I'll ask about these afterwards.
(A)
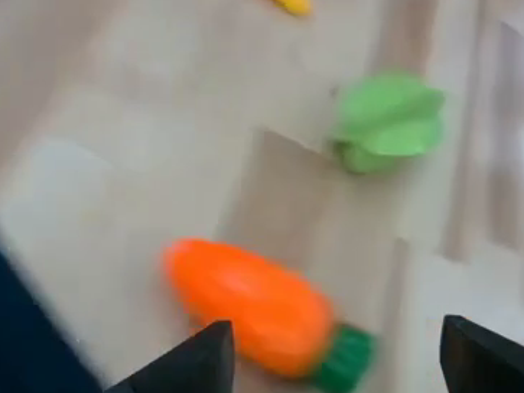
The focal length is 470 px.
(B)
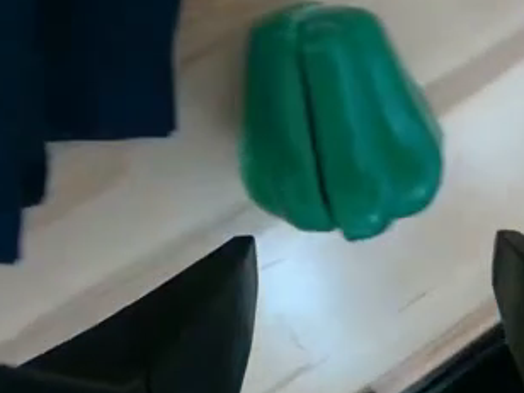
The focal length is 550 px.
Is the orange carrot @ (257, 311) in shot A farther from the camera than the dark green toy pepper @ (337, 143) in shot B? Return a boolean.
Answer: True
